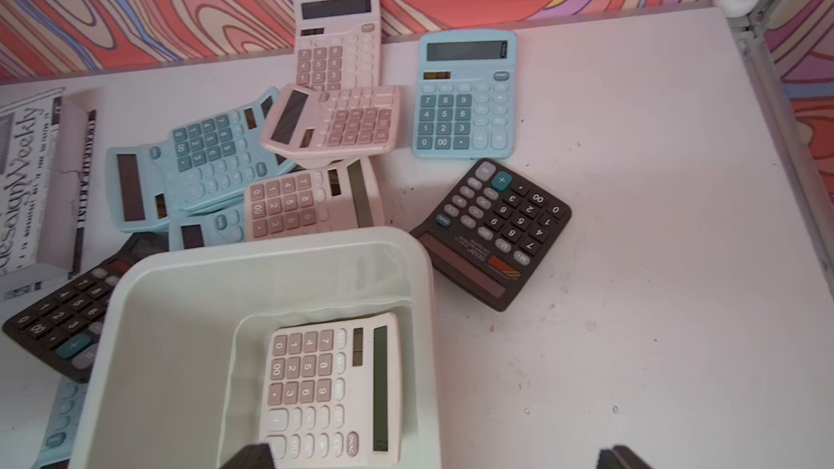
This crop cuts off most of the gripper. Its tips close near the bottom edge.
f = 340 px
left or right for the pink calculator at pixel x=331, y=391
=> I'm going with left.
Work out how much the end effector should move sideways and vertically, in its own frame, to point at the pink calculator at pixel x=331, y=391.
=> Move the gripper 10.2 cm left and 13.8 cm down.
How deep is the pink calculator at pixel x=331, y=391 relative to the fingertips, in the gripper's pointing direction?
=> 16.7 cm more.
